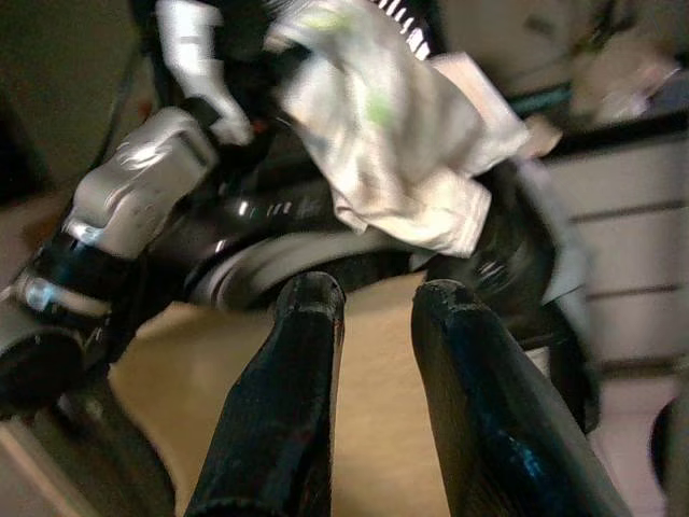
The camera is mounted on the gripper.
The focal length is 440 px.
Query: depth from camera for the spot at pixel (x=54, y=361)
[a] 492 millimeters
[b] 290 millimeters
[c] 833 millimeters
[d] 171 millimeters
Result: b
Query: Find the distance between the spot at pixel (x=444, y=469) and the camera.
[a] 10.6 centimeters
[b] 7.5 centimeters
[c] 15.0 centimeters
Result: b
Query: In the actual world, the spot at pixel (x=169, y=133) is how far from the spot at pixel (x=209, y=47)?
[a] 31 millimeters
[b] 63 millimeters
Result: b
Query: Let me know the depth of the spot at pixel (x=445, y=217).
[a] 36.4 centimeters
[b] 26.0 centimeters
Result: a
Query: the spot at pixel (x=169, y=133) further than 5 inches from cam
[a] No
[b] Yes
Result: b
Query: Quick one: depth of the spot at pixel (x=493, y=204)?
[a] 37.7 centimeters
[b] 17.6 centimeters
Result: a
